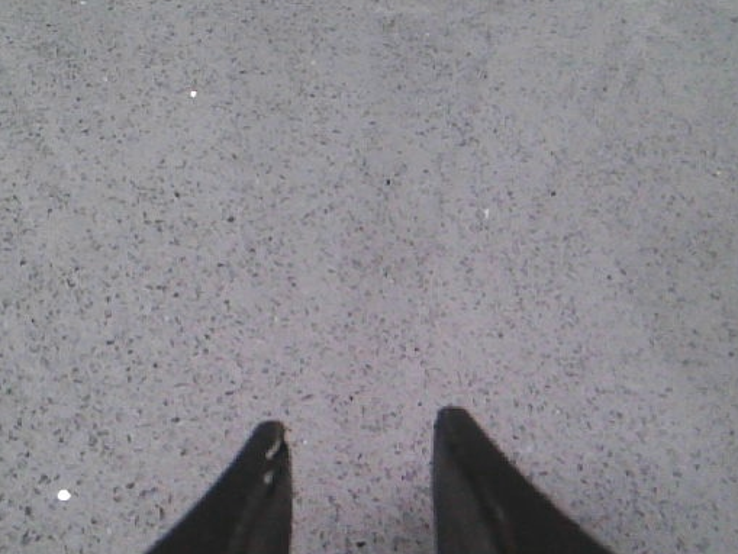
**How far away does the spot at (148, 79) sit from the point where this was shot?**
Estimated at 348 millimeters.

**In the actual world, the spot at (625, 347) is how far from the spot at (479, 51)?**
Just about 185 millimeters.

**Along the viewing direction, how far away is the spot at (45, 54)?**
350 millimeters or so.

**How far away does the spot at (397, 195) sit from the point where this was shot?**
It's about 323 millimeters away.

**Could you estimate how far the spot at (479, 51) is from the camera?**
The spot at (479, 51) sits about 388 millimeters away.

